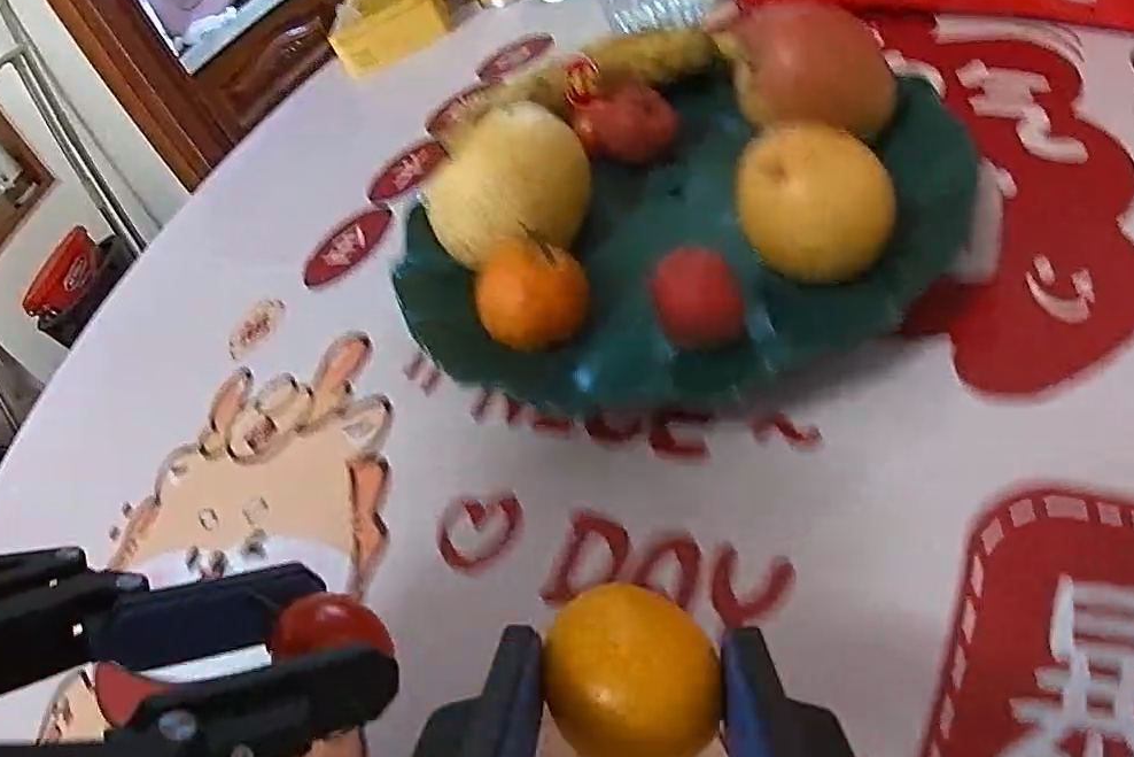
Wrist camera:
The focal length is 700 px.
Prompt: Filling the blank in 'the yellow pear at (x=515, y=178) is to the ___ of the red apple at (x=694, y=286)', which word makes it true, left or right?
Response: left

Prompt: If a sideways scanning beam hits the yellow pear after the red apple, is it travelling toward the left or right?
Response: left

